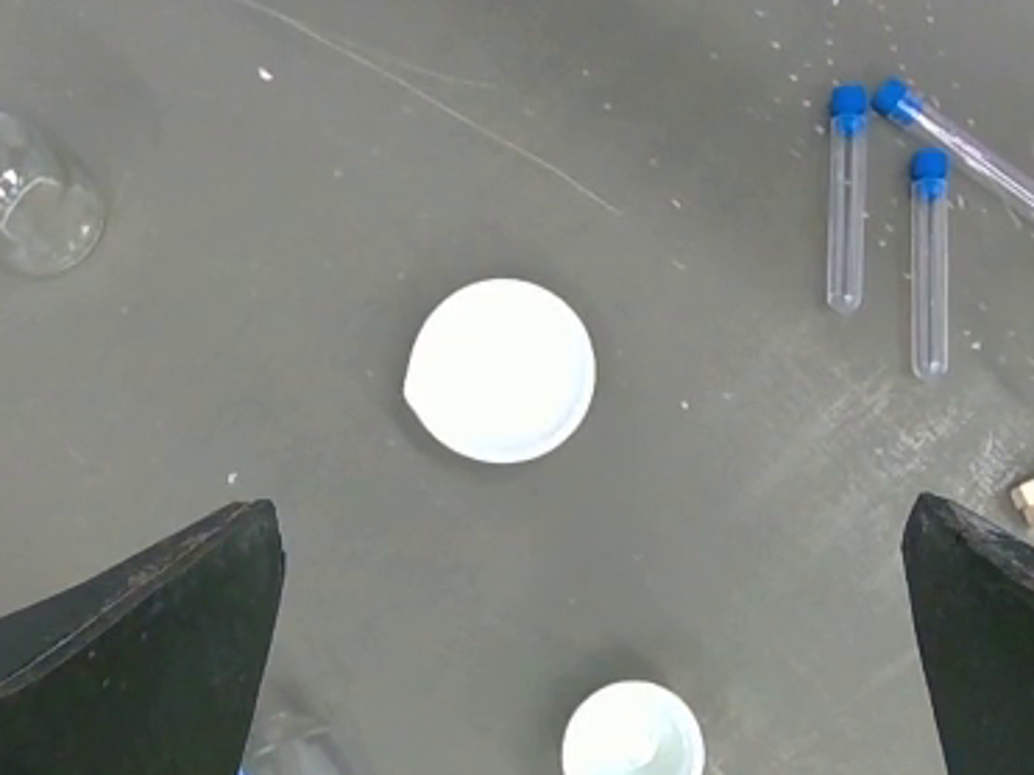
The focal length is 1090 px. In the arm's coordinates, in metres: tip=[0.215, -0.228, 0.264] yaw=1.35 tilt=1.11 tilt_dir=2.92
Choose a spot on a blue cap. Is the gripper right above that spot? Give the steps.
Blue cap: pixel (896, 101)
Spot straight below the gripper: (599, 607)
Error right in the image ≈ 0.114 m
Error up in the image ≈ 0.189 m
Image right, in the arm's axes = (cos(yaw), sin(yaw)) = (cos(1.35), sin(1.35)) = (0.219, 0.976)
Image up, in the arm's axes = (-sin(yaw), cos(yaw)) = (-0.976, 0.219)
Move = error right · image right + error up · image up = 0.114 · (0.219, 0.976) + 0.189 · (-0.976, 0.219) = (-0.159, 0.153) m
Target = tip + move = (0.215, -0.228) + (-0.159, 0.153) = (0.056, -0.075) m
Length of the move = √((-0.159)² + 0.153²) = 0.221 m
Lined up (within 0.02 m)? 0.221 ≥ 0.02, so no
